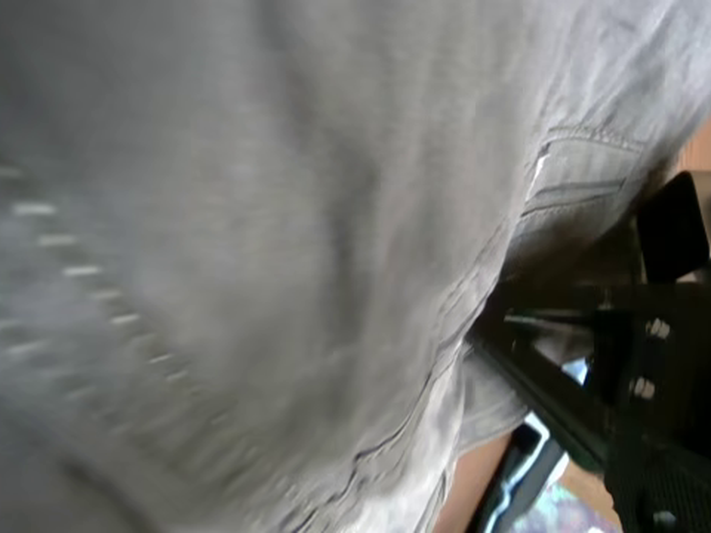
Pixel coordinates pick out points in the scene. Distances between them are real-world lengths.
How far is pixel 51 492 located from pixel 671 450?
3.76 inches

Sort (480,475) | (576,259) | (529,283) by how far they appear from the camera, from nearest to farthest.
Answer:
1. (529,283)
2. (576,259)
3. (480,475)

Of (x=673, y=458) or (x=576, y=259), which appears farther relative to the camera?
(x=576, y=259)

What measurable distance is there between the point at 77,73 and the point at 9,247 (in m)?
0.025

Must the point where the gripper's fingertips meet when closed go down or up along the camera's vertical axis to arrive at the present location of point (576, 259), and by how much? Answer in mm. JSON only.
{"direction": "up", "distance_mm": 37}

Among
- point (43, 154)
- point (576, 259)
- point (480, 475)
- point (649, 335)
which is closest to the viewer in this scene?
point (43, 154)

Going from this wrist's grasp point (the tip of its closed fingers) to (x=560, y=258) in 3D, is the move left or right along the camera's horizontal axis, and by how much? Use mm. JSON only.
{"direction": "right", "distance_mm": 78}

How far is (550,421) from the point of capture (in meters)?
0.152

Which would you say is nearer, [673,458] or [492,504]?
[673,458]

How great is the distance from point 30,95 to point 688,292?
0.578 feet

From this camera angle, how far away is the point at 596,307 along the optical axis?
6.20 inches

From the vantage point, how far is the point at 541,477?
473 millimetres

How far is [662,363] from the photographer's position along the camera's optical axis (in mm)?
142

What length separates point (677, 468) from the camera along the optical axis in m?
0.072

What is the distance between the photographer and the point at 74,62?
2.42 inches

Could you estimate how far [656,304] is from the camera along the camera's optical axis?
0.152m

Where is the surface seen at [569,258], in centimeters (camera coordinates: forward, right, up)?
(19.3, 8.8, 0.3)

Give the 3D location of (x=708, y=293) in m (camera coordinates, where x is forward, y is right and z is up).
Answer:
(0.149, 0.115, -0.009)

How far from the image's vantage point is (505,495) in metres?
0.434

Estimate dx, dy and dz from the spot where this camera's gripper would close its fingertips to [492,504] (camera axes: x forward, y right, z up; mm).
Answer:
(344, 124, -188)

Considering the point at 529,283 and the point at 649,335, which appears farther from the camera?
the point at 529,283

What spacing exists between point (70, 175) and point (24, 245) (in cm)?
1.1

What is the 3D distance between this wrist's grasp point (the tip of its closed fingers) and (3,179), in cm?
7.4

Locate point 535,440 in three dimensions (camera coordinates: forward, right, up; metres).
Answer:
(0.406, 0.155, -0.150)

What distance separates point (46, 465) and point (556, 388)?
0.136m

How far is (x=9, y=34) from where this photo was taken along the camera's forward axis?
5.7 centimetres
